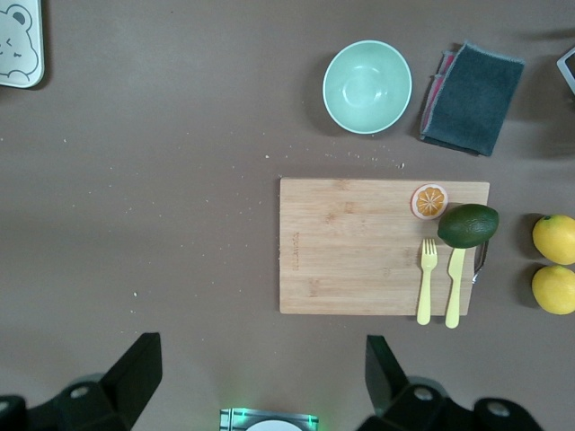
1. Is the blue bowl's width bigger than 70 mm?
yes
